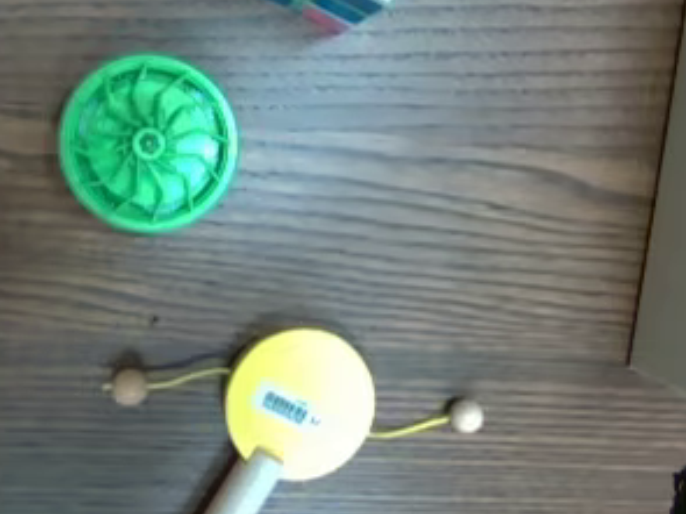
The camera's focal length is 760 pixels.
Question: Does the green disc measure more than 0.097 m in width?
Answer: no

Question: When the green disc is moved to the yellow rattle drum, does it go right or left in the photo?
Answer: right

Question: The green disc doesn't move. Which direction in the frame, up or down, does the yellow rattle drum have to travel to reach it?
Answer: up

